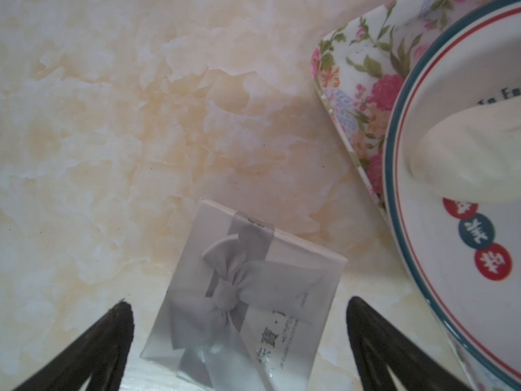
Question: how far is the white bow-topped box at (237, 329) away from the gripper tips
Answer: 9 millimeters, roughly.

